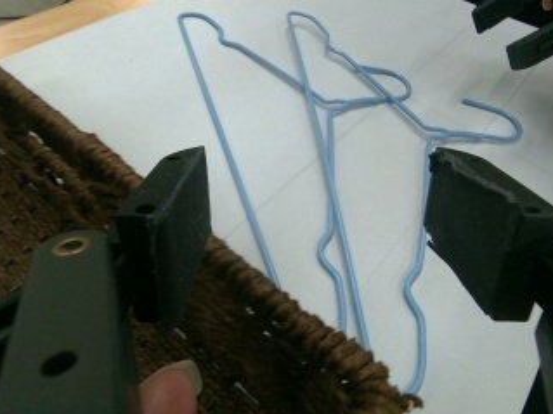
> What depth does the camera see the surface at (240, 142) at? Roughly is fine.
31 centimeters
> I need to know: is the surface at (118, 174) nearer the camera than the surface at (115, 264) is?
Nope
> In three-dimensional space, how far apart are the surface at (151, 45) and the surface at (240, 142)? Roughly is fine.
17 centimeters
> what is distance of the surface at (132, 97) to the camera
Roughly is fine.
34 centimeters
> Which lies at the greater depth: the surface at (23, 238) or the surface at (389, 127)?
The surface at (389, 127)
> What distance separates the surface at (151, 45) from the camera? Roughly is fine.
39 centimeters
